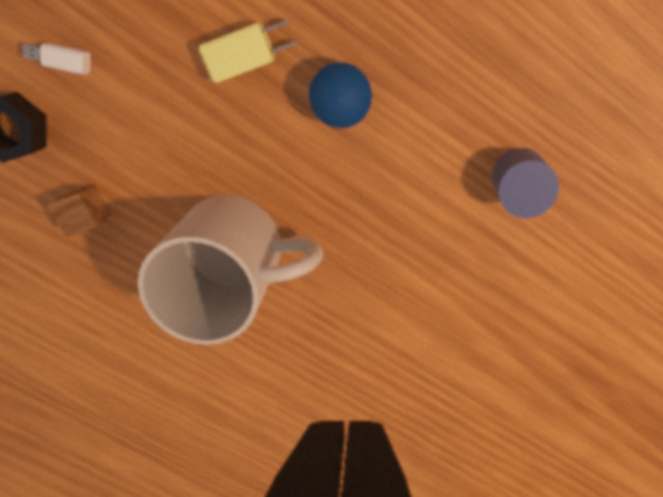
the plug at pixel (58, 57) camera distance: 42 cm
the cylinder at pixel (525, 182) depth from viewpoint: 39 cm
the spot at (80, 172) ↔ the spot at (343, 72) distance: 20 cm
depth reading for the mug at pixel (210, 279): 47 cm
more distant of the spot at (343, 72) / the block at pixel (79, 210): the block at pixel (79, 210)
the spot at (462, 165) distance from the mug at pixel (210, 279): 20 cm
